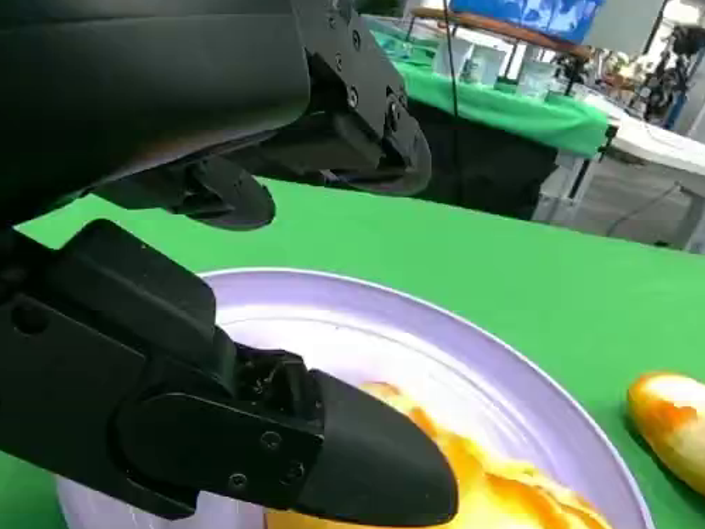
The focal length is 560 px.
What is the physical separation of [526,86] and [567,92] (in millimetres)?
131

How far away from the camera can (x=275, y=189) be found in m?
0.468

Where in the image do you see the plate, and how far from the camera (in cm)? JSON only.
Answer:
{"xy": [539, 392], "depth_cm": 24.2}

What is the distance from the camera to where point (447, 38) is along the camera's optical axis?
0.860 meters

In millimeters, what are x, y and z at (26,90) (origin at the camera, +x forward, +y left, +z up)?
(54, 33, 18)

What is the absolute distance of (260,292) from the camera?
0.262 m

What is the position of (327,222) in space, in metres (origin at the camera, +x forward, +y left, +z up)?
(0.434, 0.020, 0.033)

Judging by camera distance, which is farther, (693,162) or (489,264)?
(693,162)

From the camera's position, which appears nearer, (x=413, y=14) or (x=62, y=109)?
(x=62, y=109)

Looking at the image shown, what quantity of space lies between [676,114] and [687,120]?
116 millimetres

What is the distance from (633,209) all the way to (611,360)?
2.958 meters

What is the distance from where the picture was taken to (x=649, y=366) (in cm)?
34.1

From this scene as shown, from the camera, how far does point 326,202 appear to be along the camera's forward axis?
1.558ft

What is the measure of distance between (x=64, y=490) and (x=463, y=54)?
0.862 metres

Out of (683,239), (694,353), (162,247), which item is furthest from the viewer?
(683,239)

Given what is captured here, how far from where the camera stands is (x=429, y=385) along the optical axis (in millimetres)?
251

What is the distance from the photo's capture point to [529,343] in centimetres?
32.9

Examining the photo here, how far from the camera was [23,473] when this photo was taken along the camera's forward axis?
0.532 ft
